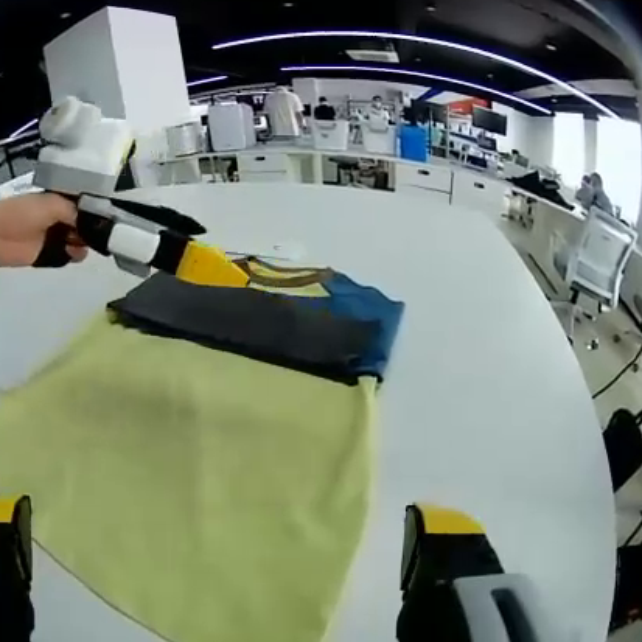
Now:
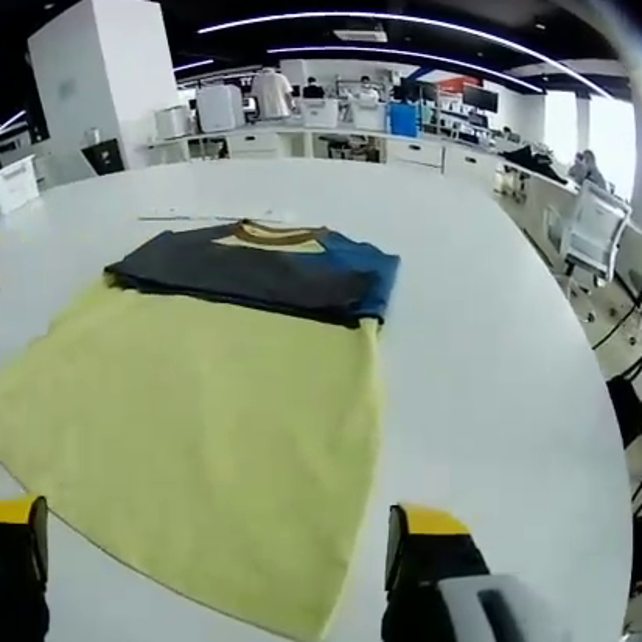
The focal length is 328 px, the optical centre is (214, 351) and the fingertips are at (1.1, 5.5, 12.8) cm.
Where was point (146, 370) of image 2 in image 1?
[143, 419]
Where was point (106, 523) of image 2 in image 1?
[97, 565]
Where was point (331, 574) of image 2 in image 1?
[310, 632]
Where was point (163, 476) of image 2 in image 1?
[155, 527]
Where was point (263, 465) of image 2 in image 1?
[253, 523]
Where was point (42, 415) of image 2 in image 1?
[41, 455]
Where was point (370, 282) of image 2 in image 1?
[372, 333]
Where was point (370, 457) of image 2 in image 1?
[360, 520]
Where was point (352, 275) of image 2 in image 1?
[354, 325]
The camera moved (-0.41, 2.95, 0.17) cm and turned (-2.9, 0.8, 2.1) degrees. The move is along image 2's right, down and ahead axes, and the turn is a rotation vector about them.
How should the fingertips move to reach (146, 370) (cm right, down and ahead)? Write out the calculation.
Same point in image 1: (143, 419)
Lens distortion: small
Corrected for the turn = (143, 419) rotated by (2.9, -0.8, -2.1) degrees = (141, 405)
Parallax in y = 405 - 370 = 35 px
Pixels from centre = 405 - 351 = 54 px
Depth = (focal length * move down - pixels from centre * move ahead) / parallax = (328 * 2.95 - 54 * 0.17) / 35 = (967.6 - 9.18) / 35 = 958.42 / 35 = 27.4 cm
Right of the camera = (x - centre x) * depth / focal length = (146 - 214) * 27.4 / 328 = -5.7 cm
Down from the camera = (y - centre y) * depth / focal length = (370 - 351) * 27.4 / 328 = 1.6 cm
Offset = (right, down, depth) - fingertips = (-5.7, 1.6, 27.4) - (1.1, 5.5, 12.8) = (-6.8, -3.9, 14.6) cm
Would the fingertips close on that exact spot? no
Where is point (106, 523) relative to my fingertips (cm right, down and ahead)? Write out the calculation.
Same point in image 1: (97, 565)
Lens distortion: too large to triangulate
Depth: about 17.2 cm
Right of the camera: about -6.6 cm
Down from the camera: about 10.4 cm
Offset = (right, down, depth) - fingertips = (-6.6, 10.4, 17.2) - (1.1, 5.5, 12.8) = (-7.7, 4.9, 4.4) cm
Would the fingertips close on that exact spot? no
